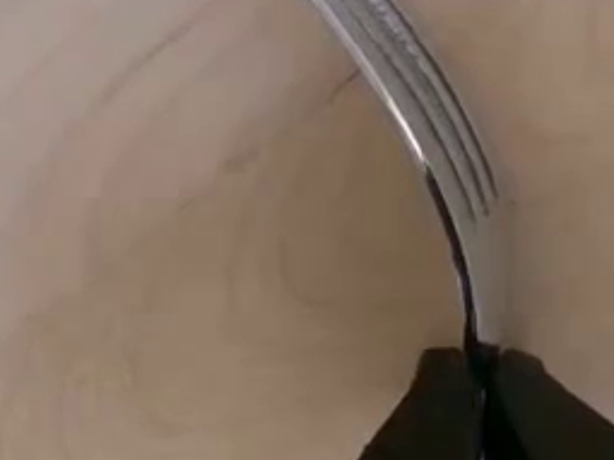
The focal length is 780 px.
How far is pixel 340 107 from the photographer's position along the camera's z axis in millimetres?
77

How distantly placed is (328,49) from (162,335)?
35 mm

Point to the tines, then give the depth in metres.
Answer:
(470,304), 0.082 metres

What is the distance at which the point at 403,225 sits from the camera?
0.08 m

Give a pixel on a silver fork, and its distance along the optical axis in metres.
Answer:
(391, 42), 0.074 metres

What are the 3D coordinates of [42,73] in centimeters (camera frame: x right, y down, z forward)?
(-2.4, -1.5, 7.8)

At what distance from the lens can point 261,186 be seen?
79 millimetres

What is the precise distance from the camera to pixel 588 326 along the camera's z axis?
0.08 meters

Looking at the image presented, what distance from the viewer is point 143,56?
0.08 m

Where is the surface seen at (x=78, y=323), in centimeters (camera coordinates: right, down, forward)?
(-2.3, 1.0, 8.5)

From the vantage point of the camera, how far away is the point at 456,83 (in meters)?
0.07

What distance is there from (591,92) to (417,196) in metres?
0.02

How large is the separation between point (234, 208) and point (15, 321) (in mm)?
26

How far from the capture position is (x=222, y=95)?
3.03 inches

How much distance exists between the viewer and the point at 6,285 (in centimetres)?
8.4
